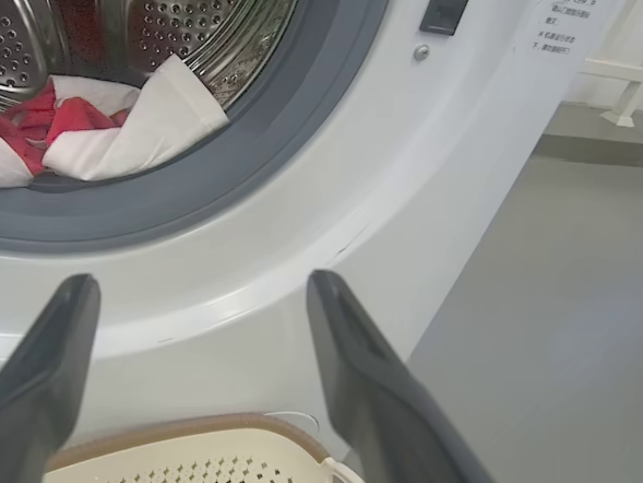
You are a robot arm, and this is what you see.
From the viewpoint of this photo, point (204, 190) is 31.5 centimetres away.
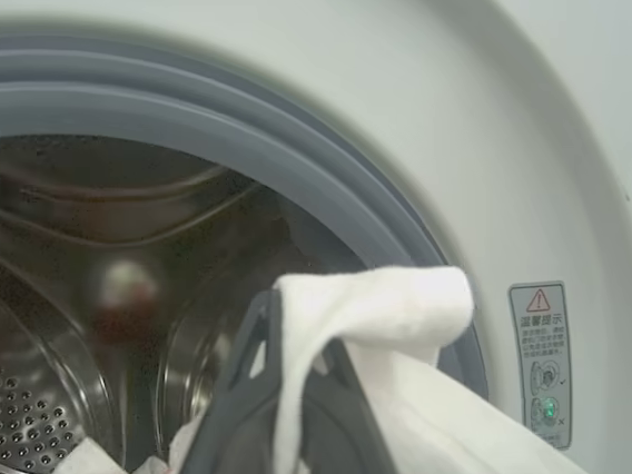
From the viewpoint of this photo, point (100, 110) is 16.5 centimetres away.
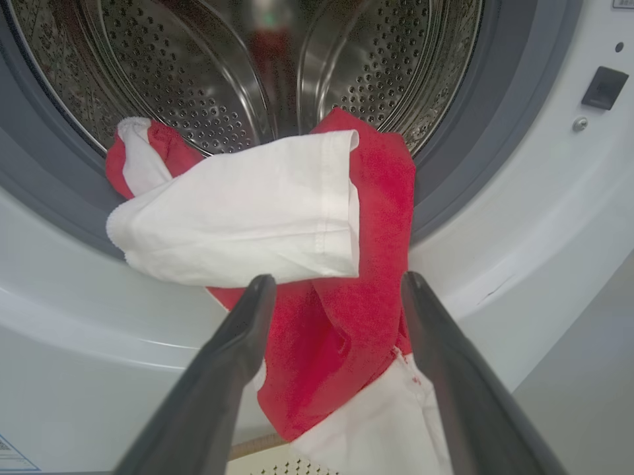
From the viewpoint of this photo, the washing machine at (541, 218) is 22.1 centimetres away.
